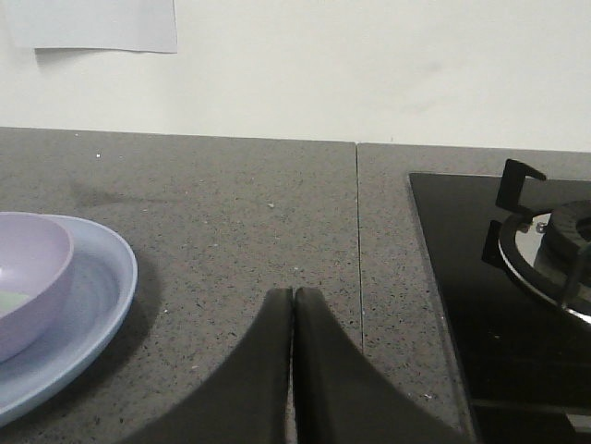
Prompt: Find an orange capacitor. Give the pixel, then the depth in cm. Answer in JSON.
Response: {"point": null, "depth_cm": null}

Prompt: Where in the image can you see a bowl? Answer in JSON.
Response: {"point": [32, 277]}

